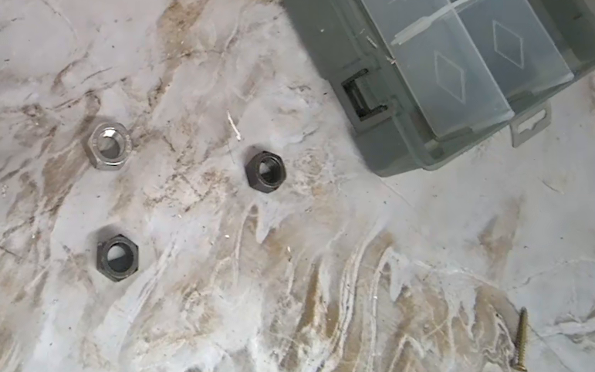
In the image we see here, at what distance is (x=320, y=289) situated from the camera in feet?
1.110

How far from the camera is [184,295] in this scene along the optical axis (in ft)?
0.955

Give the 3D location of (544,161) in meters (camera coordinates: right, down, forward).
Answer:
(0.170, -0.020, 0.463)

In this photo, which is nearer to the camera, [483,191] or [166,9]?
[166,9]

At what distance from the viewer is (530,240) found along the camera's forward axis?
43.7 cm

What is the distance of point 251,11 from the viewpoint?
0.355 metres

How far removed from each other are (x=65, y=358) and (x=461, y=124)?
281mm

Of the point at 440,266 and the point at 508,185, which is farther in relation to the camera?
the point at 508,185

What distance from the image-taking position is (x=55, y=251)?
10.07 inches

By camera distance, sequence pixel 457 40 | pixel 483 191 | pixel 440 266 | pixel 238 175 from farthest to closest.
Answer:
pixel 483 191
pixel 440 266
pixel 457 40
pixel 238 175

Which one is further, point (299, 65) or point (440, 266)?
point (440, 266)

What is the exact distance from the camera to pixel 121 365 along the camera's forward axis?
0.265 m

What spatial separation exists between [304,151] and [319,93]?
4.2cm

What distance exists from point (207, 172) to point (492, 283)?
0.209m

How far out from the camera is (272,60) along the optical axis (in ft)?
1.167

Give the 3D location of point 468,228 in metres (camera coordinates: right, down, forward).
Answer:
(0.106, 0.024, 0.410)

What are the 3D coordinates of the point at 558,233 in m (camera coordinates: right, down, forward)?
(0.173, 0.028, 0.453)

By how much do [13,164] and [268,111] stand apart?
0.165 meters

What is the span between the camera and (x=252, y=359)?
12.06 inches

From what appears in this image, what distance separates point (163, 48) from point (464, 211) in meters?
0.231

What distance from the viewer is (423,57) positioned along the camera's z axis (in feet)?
1.273

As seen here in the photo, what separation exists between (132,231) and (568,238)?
323mm

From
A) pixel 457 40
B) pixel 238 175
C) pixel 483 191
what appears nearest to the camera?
pixel 238 175
